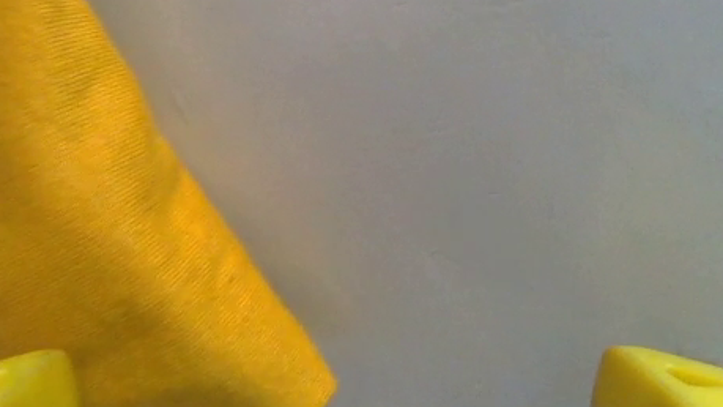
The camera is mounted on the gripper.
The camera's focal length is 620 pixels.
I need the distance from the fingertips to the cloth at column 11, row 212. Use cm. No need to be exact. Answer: 6 centimeters
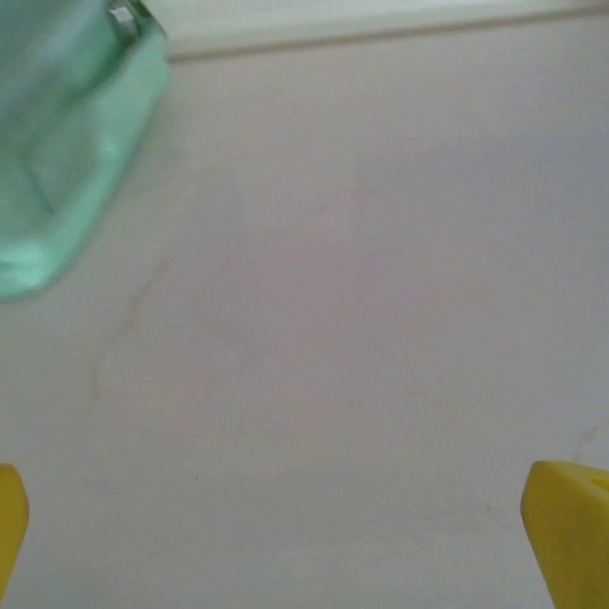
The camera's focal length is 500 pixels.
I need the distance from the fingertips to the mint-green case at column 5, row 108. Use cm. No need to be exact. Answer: 18 centimeters
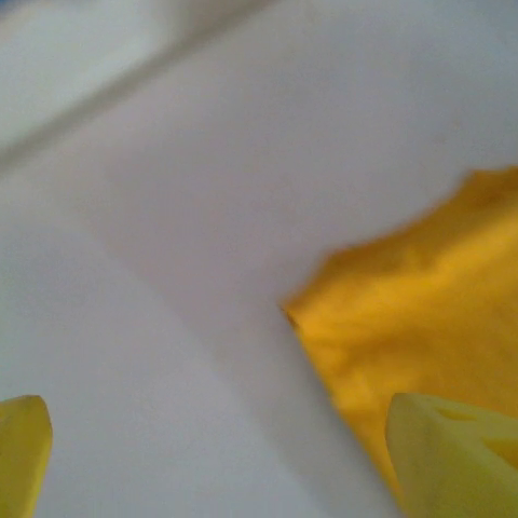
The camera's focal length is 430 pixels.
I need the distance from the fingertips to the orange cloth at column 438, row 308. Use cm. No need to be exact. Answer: 29 centimeters
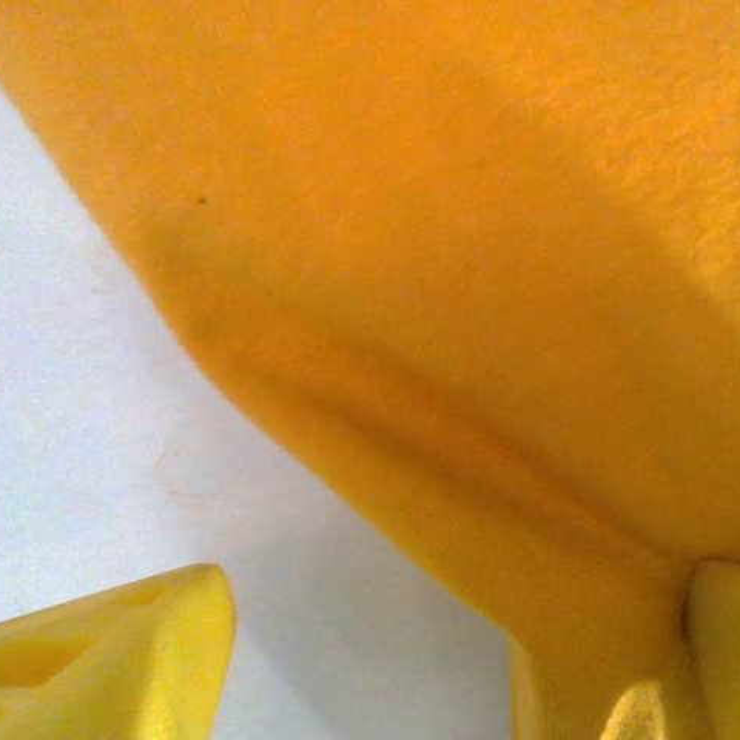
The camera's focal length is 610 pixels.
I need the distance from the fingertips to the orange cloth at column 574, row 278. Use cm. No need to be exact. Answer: 5 centimeters
